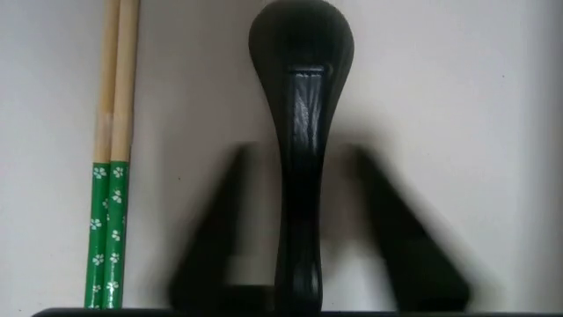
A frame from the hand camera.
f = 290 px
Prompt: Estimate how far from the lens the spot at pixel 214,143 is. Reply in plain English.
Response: It's roughly 13cm from the lens.

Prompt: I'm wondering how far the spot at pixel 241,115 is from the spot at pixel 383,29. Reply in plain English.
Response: My estimate is 8cm.

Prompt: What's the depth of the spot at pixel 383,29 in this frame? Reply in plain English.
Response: Around 13cm.

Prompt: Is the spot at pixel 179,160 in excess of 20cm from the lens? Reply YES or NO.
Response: NO.

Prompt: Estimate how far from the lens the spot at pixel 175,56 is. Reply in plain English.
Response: Depth: 13cm.

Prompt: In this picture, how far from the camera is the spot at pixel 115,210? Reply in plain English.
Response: Approximately 12cm.

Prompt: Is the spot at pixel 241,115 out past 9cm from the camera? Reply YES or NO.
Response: YES.

